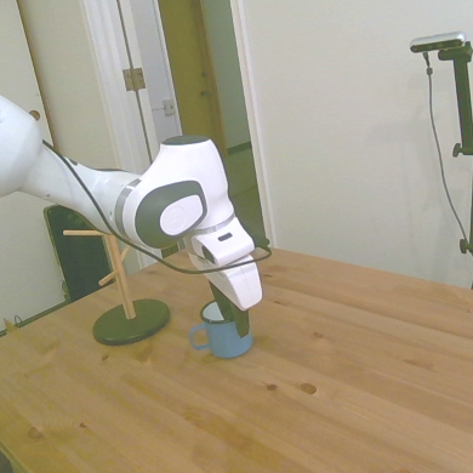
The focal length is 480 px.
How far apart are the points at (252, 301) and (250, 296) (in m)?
0.010
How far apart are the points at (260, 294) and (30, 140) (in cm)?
37.6
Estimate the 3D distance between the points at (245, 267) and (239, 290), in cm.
3.4
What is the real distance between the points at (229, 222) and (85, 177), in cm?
21.3
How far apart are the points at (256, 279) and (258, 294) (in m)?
0.024
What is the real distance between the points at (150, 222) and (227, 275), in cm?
14.1
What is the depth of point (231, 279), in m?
0.684
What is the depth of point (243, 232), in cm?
71.7
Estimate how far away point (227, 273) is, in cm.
68.5
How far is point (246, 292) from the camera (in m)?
0.697
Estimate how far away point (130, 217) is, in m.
0.616
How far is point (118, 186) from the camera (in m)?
0.659
